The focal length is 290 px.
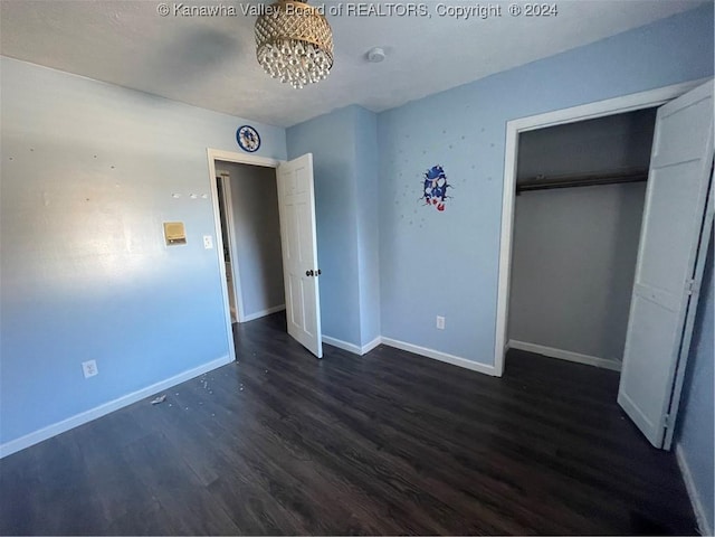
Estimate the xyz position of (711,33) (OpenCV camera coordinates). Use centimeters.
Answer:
(181, -121, 151)

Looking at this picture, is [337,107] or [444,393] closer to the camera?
[444,393]

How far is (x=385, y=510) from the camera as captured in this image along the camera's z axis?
1396 mm

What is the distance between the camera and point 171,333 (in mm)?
2506

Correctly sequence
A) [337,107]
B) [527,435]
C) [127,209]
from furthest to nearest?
[337,107] → [127,209] → [527,435]

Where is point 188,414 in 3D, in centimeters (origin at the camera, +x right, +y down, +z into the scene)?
(-124, 107, 216)

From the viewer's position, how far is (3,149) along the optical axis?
1.72m

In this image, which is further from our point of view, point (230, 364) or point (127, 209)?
point (230, 364)

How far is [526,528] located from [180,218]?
2.98 meters

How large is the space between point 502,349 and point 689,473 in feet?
3.70

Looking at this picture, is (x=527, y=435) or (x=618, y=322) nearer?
(x=527, y=435)

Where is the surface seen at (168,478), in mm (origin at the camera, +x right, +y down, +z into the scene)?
(-1043, 1153, 1622)

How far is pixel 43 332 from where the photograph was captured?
191 centimetres

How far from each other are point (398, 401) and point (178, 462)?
146cm

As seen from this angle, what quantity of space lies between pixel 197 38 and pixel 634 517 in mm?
3182

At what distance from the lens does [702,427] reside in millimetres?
1396

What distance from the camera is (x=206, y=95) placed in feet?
7.63

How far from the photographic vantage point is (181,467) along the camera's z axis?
66.6 inches

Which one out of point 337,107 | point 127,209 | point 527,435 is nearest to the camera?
point 527,435

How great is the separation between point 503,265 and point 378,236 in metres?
1.23

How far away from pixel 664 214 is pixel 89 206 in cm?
362

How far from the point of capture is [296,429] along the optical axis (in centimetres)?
197

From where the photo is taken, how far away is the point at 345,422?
2.02 m
